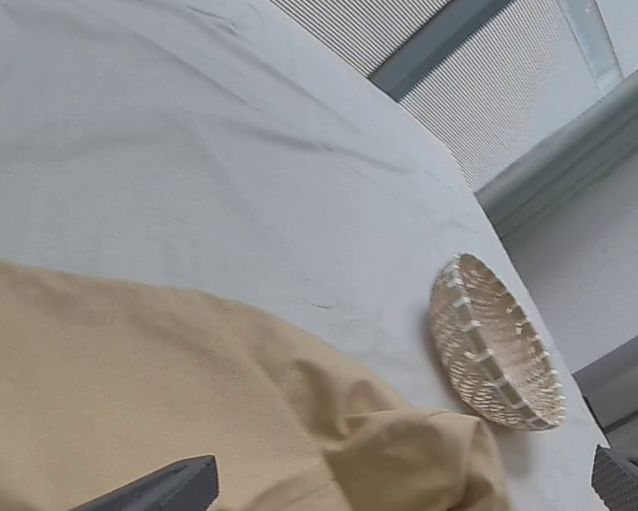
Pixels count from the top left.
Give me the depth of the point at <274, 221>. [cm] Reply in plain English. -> About 43.8 centimetres from the camera.
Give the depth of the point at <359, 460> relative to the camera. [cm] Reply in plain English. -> Estimated at 24.0 centimetres.
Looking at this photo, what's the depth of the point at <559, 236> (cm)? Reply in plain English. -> Maybe 175.6 centimetres.
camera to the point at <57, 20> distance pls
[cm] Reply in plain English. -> About 36.3 centimetres from the camera.
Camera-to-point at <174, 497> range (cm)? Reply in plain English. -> I'd estimate 7.6 centimetres.
